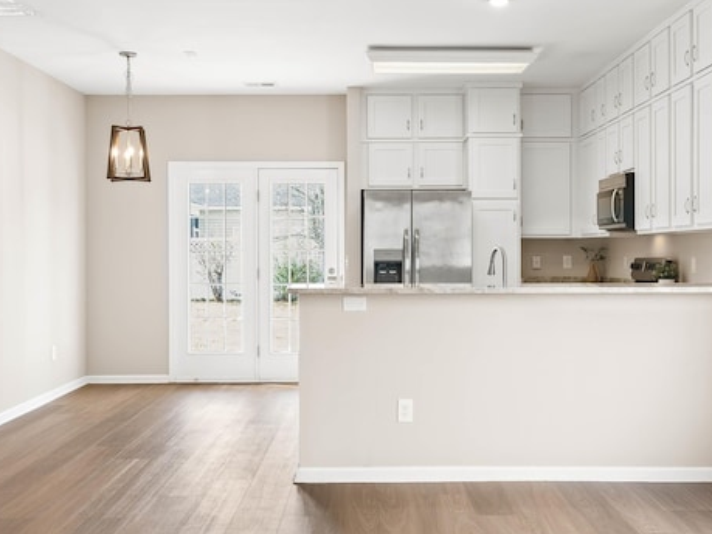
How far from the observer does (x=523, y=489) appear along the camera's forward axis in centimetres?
385

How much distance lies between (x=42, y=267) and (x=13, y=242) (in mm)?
543

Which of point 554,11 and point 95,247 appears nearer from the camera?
point 554,11

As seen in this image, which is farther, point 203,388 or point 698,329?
point 203,388

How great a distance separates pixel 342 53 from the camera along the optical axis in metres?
5.61

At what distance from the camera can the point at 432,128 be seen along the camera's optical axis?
668 centimetres

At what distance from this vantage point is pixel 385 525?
11.0 ft

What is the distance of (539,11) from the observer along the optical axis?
184 inches

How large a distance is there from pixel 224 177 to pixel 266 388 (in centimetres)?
201

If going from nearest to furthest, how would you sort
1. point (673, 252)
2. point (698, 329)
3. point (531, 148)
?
point (698, 329), point (673, 252), point (531, 148)

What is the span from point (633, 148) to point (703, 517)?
9.22ft

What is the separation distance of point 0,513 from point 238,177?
4.14 m

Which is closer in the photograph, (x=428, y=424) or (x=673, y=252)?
(x=428, y=424)

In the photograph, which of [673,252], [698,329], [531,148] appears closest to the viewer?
[698,329]

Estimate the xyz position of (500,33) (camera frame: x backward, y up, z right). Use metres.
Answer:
(-5.14, 1.59, 0.98)

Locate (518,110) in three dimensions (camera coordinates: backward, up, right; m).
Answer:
(-6.47, 1.34, 1.40)

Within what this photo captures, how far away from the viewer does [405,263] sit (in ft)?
21.3

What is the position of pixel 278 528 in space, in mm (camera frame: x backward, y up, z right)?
(-3343, -1144, -339)

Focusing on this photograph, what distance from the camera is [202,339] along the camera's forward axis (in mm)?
7242

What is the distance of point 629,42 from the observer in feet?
17.5

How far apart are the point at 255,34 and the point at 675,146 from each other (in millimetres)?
2834

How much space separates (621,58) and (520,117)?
3.63ft

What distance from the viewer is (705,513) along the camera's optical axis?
3.49m
